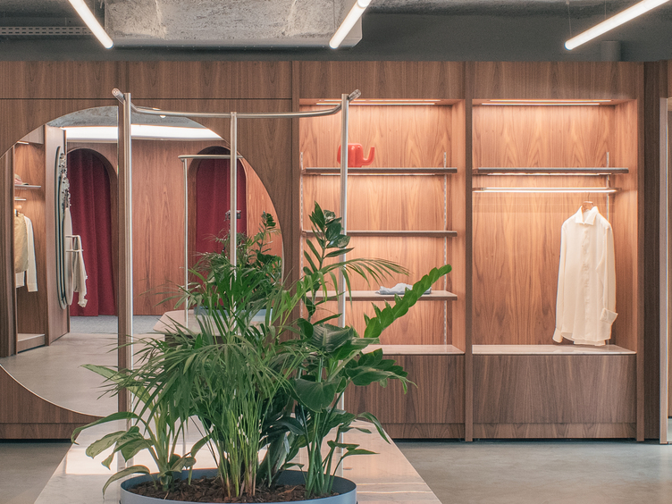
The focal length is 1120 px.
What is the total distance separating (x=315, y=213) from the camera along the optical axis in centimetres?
428

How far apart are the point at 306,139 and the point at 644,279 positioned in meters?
2.60

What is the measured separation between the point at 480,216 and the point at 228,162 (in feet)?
6.48

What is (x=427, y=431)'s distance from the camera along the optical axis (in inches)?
314

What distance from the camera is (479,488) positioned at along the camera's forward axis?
21.3 feet

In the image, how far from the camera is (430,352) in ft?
26.4

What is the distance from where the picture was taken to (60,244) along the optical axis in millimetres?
8133

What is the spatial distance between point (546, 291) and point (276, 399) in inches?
207

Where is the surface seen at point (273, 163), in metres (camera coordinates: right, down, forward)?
(-0.44, -0.62, 7.81)

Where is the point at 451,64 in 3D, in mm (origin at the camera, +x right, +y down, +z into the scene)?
(803, -1320, 7970)

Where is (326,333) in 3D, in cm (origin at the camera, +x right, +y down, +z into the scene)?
(-4, 28, 387)

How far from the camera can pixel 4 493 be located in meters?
6.14

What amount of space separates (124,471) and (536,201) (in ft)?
18.2

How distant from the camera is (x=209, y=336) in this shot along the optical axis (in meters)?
3.68

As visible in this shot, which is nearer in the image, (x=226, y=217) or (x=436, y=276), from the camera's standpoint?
(x=436, y=276)

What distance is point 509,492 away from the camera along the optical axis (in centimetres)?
640

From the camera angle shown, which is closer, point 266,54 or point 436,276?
point 436,276

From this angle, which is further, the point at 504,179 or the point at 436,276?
the point at 504,179

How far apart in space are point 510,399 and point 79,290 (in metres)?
3.23

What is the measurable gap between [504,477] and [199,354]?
367 centimetres

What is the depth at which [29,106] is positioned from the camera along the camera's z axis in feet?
24.9
